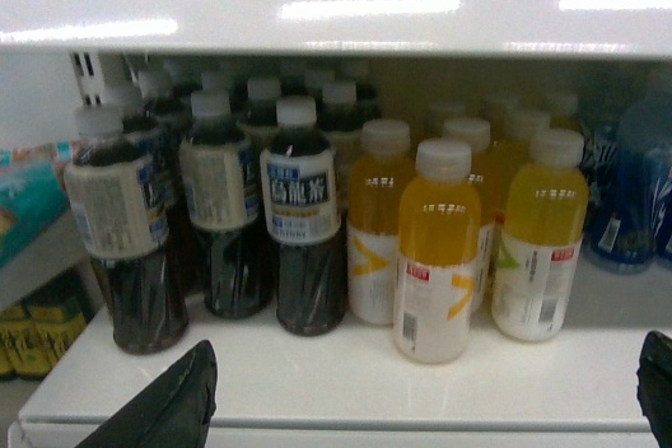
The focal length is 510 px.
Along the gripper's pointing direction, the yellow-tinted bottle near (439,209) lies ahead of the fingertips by 26 cm.
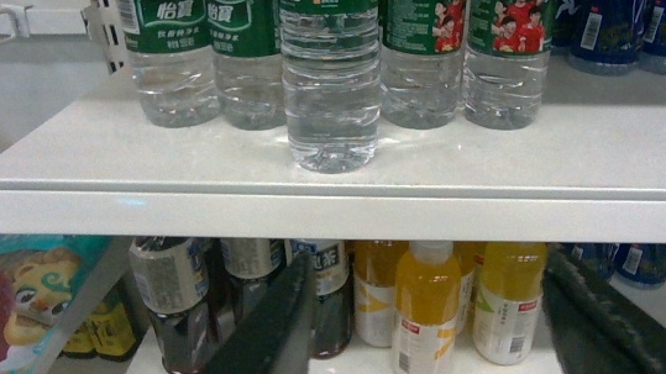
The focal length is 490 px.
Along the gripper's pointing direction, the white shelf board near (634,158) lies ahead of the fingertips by 23 cm.
